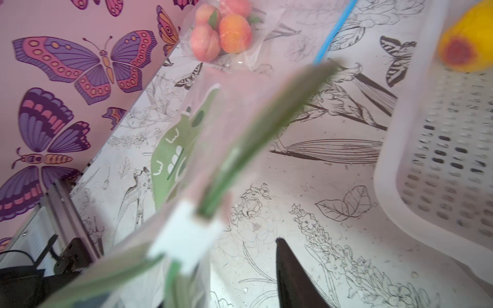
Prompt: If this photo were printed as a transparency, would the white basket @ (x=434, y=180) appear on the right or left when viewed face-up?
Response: Right

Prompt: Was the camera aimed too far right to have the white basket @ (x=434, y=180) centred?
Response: No

